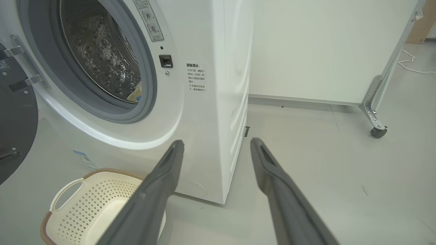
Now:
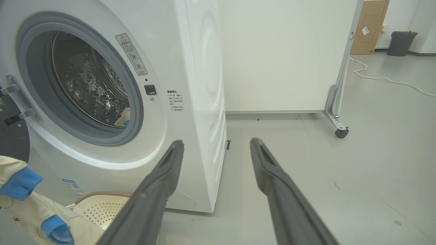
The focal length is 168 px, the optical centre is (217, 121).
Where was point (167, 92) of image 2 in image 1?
[187, 65]
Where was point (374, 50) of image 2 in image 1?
[424, 39]
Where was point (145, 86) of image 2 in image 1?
[161, 56]
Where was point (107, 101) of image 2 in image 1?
[122, 72]
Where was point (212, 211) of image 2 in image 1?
[223, 202]
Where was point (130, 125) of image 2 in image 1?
[142, 102]
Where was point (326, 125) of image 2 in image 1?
[360, 121]
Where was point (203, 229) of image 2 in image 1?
[213, 220]
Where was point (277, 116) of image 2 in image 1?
[304, 105]
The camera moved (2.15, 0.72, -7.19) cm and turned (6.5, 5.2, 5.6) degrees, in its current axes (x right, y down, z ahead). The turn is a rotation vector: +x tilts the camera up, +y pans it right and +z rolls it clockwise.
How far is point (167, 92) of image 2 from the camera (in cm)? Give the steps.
Match in image 1: (187, 65)
Lens distortion: small
With the camera's turn undone = (187, 65) rotated by (-6.5, -5.2, -5.6) degrees = (168, 88)
Shift in y = 88 − 92 = -4 px, too small to triangulate
Depth ≈ 34.4 cm
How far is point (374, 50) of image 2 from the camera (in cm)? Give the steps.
Match in image 1: (424, 39)
Lens distortion: too large to triangulate
Depth ≈ 183.3 cm
